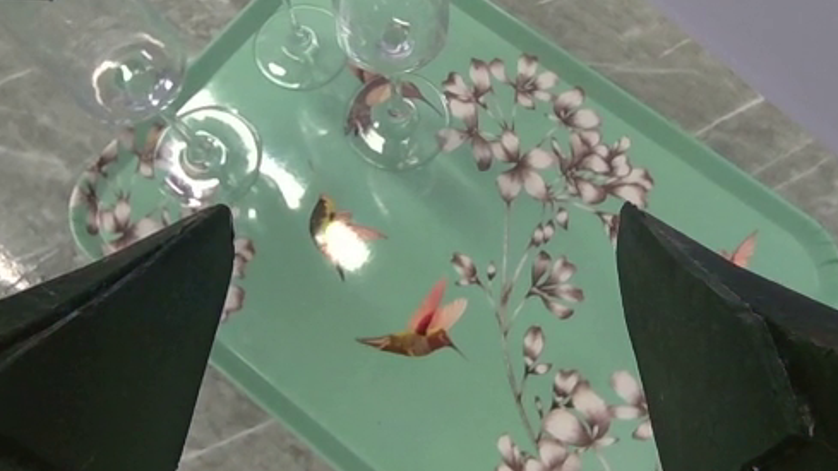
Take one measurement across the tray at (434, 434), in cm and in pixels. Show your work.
Physical size ≈ 30.8 cm
Opposite edges: (333, 465), (599, 76)
Size in the image = √((599 − 333)² + (465 − 76)²) = 471 px
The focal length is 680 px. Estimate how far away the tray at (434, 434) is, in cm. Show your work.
Depth = focal length × physical size ÷ size in the image = 680 × 30.8 ÷ 471 = 44.5 cm
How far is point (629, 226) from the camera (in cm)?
13.9
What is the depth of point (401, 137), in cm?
47.1
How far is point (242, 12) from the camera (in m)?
0.483
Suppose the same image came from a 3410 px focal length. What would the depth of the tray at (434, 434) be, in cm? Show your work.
Depth = focal length × physical size ÷ size in the image = 3410 × 30.8 ÷ 471 = 223.0 cm
